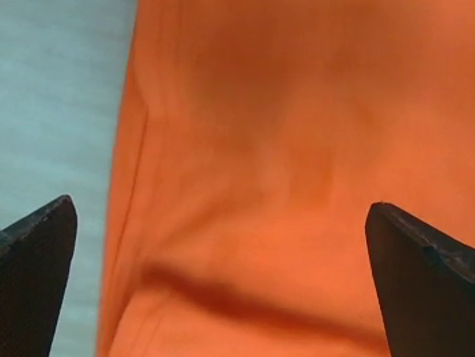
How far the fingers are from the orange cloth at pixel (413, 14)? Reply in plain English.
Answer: The Euclidean distance from the gripper fingertips to the orange cloth at pixel (413, 14) is 12.0 cm.
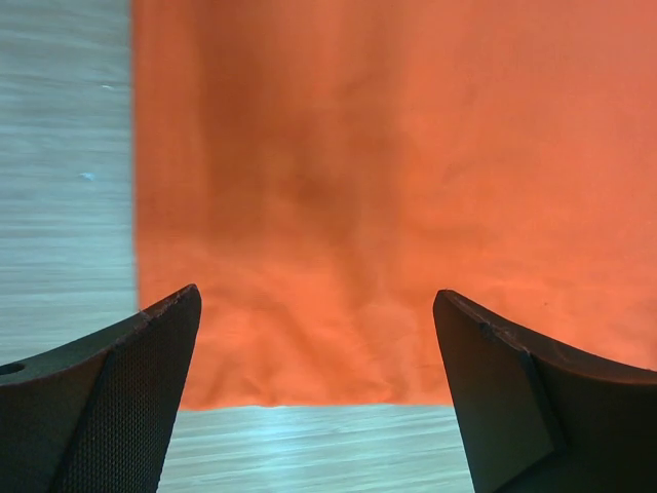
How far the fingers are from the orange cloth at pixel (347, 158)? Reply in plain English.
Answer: The Euclidean distance from the gripper fingertips to the orange cloth at pixel (347, 158) is 7.2 cm.
